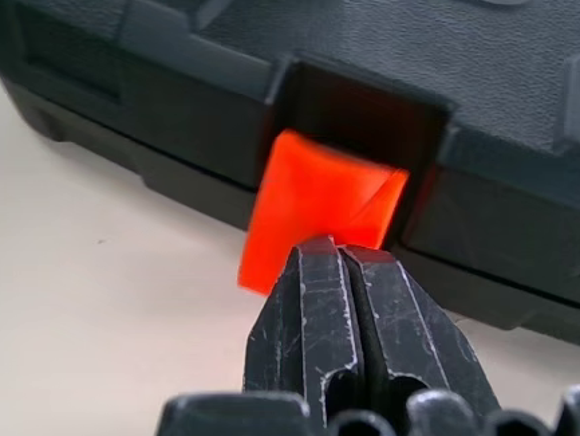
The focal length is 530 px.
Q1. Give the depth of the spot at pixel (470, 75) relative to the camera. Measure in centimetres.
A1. 10.9

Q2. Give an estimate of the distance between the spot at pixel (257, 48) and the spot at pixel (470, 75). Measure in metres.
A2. 0.044

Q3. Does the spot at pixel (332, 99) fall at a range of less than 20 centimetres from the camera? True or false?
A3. True.

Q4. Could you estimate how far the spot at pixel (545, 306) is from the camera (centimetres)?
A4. 12.3

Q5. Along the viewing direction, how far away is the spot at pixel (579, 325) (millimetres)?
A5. 128

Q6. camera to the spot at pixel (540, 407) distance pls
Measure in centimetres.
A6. 13.2

